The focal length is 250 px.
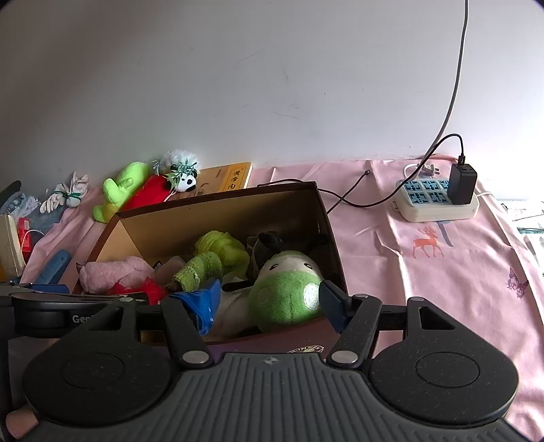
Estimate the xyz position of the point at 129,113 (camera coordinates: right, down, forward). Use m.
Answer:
(-0.363, -0.276, 0.529)

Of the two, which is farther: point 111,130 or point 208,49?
point 111,130

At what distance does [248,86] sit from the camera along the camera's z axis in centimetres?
48.7

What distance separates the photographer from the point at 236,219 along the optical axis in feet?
1.224

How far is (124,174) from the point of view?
1.813ft

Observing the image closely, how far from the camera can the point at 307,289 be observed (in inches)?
8.02

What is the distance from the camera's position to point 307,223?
378 millimetres

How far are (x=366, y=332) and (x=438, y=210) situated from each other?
1.313 feet

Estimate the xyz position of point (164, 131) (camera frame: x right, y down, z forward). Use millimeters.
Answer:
(-268, -224, 563)

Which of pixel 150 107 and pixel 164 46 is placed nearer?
pixel 164 46

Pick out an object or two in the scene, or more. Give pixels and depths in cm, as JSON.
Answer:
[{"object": "cardboard box", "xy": [323, 219], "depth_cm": 28.8}, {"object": "green plush", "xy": [286, 299], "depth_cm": 19.7}]

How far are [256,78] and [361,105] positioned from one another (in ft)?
0.773

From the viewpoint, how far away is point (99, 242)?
1.016ft

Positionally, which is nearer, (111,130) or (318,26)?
(318,26)

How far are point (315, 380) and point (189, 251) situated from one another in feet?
1.283

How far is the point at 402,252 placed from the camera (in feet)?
1.129

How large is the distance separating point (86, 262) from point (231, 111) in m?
0.429

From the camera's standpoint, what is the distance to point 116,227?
0.348 m
